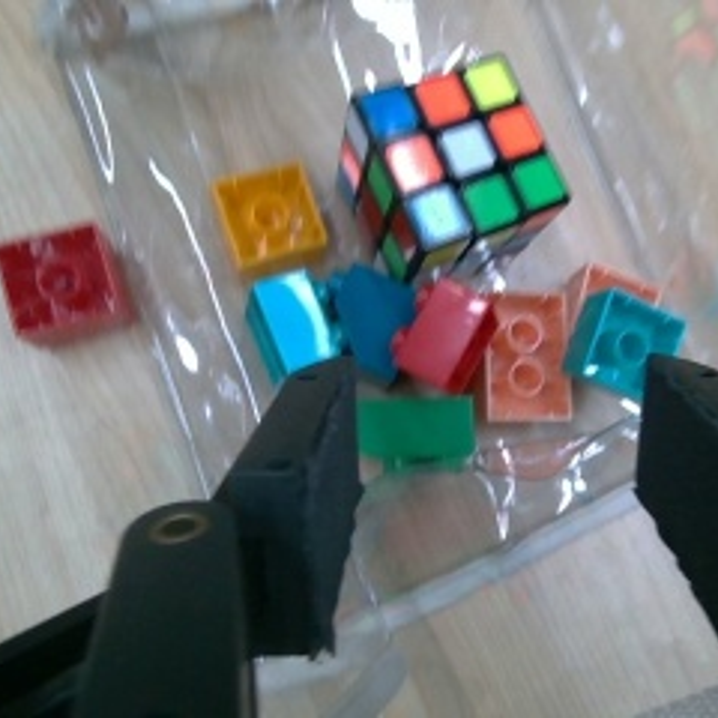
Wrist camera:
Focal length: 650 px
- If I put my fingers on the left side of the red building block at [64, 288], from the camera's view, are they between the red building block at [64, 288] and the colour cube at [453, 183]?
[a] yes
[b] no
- b
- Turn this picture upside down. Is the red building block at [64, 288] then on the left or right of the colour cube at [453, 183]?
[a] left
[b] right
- b
